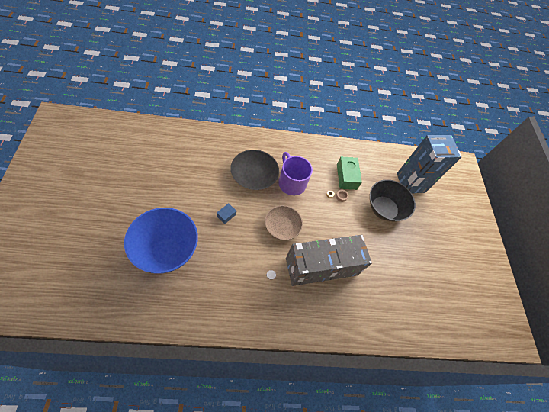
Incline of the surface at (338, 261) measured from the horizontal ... 0 deg
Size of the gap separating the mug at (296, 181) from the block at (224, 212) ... 6.0 inches
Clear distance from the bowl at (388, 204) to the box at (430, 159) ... 0.8 inches
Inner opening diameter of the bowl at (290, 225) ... 3.7 inches
